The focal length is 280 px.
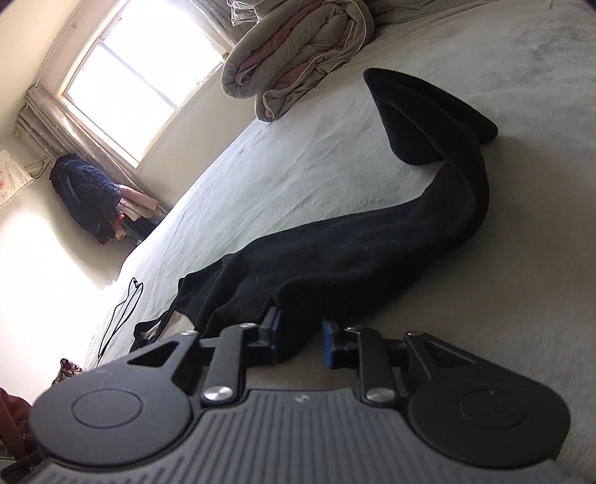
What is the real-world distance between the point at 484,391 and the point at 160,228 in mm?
1525

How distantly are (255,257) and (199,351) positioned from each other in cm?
16.7

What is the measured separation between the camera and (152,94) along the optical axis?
193.0cm

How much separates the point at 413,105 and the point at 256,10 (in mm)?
789

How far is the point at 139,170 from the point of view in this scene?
219.7 centimetres

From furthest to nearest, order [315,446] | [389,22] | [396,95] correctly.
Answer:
1. [389,22]
2. [396,95]
3. [315,446]

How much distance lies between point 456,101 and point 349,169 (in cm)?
13.6

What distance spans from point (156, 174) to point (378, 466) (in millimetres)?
2679

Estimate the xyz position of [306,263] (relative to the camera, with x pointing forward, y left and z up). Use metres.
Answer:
(0.187, -0.004, -0.011)

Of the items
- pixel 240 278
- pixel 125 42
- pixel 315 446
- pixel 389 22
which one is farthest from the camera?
pixel 125 42

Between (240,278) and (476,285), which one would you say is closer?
(476,285)

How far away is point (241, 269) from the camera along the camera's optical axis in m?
0.25

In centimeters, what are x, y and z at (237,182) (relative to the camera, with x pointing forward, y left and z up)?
(54.8, 12.9, 13.2)

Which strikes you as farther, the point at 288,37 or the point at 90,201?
the point at 90,201

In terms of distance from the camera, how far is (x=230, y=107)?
79.54 inches

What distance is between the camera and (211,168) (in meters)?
1.18

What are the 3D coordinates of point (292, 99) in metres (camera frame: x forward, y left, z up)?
(0.705, 0.022, 0.415)

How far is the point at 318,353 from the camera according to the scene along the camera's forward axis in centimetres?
13.4

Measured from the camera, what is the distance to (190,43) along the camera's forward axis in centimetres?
174.7

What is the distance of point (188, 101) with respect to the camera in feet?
6.41

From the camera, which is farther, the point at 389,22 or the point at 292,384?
the point at 389,22

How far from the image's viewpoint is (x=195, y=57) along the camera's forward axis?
1.84m

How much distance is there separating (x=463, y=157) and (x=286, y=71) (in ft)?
2.49
